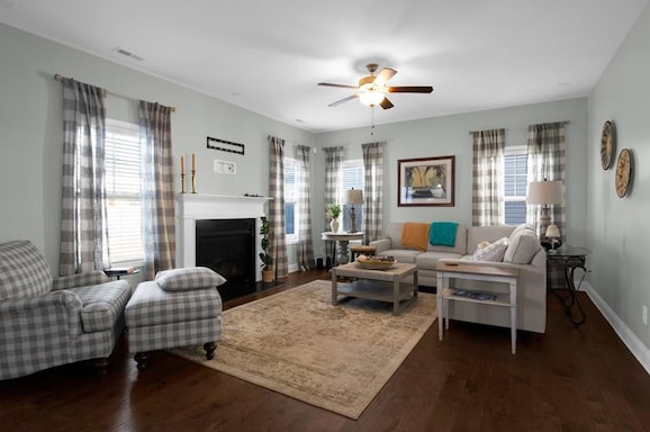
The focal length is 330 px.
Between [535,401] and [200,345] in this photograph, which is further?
[200,345]

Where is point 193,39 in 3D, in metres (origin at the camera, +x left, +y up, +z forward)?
(1.24, 1.67, 3.17)

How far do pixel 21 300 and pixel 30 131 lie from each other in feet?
5.47

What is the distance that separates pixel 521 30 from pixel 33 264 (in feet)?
14.8

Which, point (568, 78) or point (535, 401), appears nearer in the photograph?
point (535, 401)

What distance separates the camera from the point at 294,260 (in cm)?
637

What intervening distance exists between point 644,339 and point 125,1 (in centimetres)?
473

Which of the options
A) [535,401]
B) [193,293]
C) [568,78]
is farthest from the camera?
[568,78]

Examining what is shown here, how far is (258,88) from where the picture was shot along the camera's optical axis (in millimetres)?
4434

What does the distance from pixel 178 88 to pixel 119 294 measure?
108 inches

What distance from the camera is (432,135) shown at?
228 inches

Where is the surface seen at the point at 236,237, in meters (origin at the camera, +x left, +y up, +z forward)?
(1.32, -0.33, 5.03)

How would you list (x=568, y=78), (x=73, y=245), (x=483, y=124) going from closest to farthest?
1. (x=73, y=245)
2. (x=568, y=78)
3. (x=483, y=124)

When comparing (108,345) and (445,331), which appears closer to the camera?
(108,345)

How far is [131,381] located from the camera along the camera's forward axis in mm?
2330

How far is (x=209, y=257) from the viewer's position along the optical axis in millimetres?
4600

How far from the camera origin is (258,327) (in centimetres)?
331

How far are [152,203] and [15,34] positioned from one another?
187cm

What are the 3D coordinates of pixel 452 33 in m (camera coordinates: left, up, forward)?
(-1.15, 1.64, 2.99)

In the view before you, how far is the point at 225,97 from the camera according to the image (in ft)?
15.8

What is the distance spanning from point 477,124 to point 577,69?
5.55ft

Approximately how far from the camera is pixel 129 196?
3783mm

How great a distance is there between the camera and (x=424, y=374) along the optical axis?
94.8 inches
